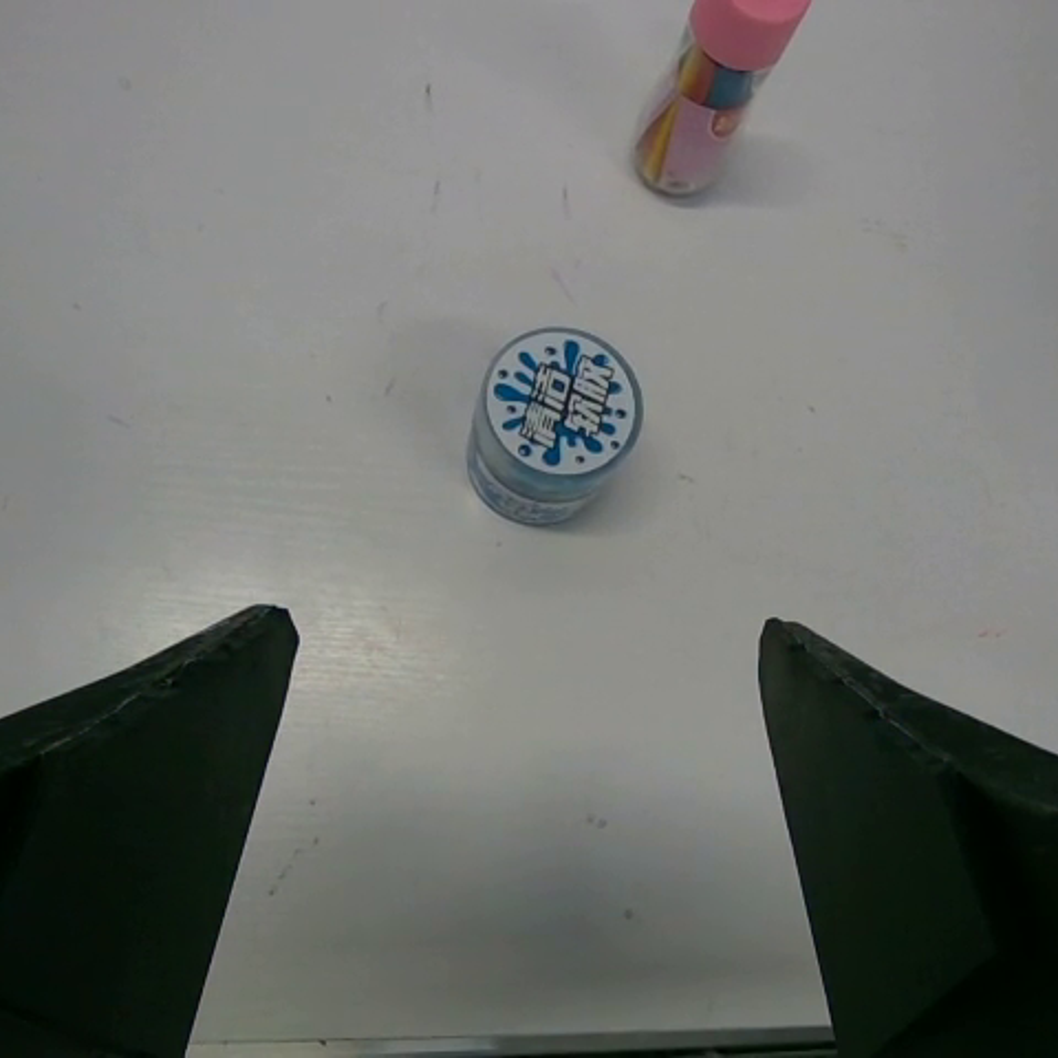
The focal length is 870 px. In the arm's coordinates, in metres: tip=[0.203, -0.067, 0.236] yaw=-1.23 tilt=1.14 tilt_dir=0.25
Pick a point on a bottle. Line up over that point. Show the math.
Bottle: pixel (735, 42)
Where the gripper would land: (440, 707)
Offset right in the picture ≈ 0.098 m
Offset up in the picture ≈ 0.252 m
Picture right, in the arm's axes = (cos(yaw), sin(yaw)) = (cos(-1.23), sin(-1.23)) = (0.334, -0.942)
Picture up, in the arm's axes = (-sin(yaw), cos(yaw)) = (0.942, 0.334)
Move = offset right × picture right + offset up × picture up = 0.098 × (0.334, -0.942) + 0.252 × (0.942, 0.334) = (0.270, -0.008) m
Goal = tip + move = (0.203, -0.067) + (0.270, -0.008) = (0.473, -0.075) m
Distance to move = √(0.270² + (-0.008)²) = 0.270 m
Already lined up (within 0.02 m)? 0.270 ≥ 0.02, so no
